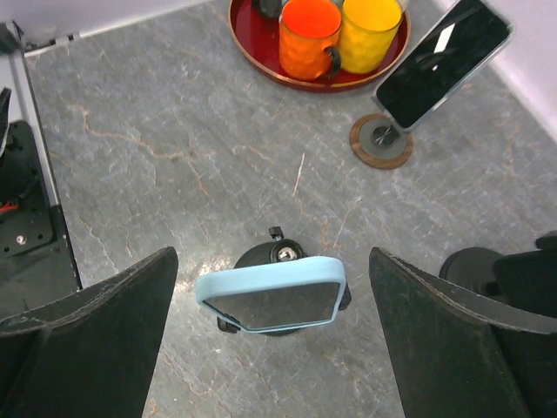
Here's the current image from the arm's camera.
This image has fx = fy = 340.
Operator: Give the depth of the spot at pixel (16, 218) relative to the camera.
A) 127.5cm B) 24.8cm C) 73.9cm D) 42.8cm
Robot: D
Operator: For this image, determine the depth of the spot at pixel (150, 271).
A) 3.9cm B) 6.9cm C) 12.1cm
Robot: C
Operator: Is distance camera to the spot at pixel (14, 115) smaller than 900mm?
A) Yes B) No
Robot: A
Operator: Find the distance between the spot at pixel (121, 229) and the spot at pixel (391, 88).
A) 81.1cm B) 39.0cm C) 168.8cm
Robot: B
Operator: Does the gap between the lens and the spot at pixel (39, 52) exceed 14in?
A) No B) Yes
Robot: B
